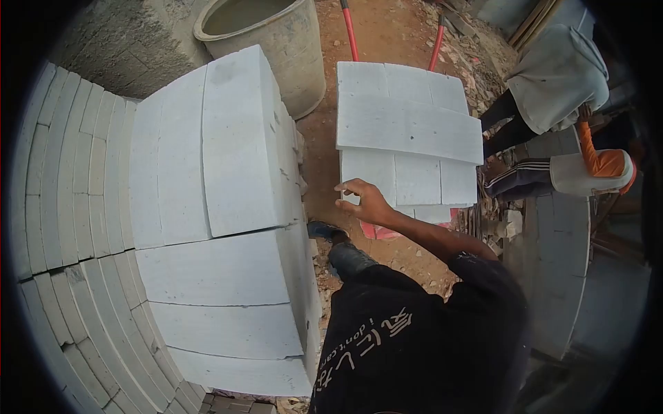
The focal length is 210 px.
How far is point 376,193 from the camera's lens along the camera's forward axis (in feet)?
1.471

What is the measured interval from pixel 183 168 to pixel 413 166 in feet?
2.574

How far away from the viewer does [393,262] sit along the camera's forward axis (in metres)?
1.437

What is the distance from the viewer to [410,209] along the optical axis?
3.077ft

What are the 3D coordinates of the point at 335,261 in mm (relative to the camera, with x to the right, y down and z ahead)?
(2, 193, 823)

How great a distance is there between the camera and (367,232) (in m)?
0.934

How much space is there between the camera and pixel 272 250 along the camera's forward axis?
50.7cm

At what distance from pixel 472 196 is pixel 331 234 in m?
0.840

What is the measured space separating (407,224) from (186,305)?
0.701 meters

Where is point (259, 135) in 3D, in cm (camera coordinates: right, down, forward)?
(-19.3, -20.0, 49.8)

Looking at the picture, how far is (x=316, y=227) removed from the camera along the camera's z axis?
1.316 meters

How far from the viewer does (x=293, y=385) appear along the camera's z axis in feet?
1.750

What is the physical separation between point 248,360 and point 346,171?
73.6 centimetres

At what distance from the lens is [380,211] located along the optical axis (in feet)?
1.406

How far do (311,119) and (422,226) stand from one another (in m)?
1.194

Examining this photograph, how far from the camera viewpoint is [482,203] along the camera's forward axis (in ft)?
4.595

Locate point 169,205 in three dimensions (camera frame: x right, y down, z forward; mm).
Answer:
(-501, -23, 503)
